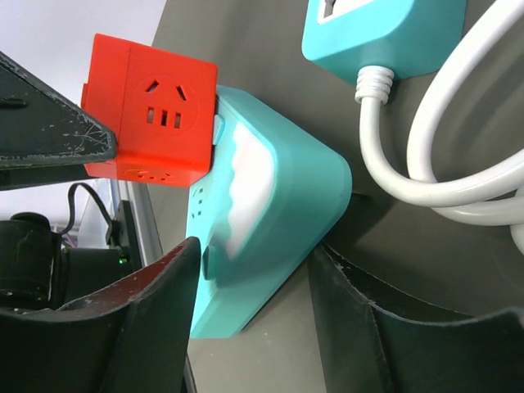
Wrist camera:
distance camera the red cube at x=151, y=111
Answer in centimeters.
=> About 15.3 cm.
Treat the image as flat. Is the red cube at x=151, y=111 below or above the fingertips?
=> Above.
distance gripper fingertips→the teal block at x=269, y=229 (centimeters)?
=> About 3.8 cm.
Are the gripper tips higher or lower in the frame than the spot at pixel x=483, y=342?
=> Higher.
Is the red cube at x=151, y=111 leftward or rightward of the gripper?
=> Left.
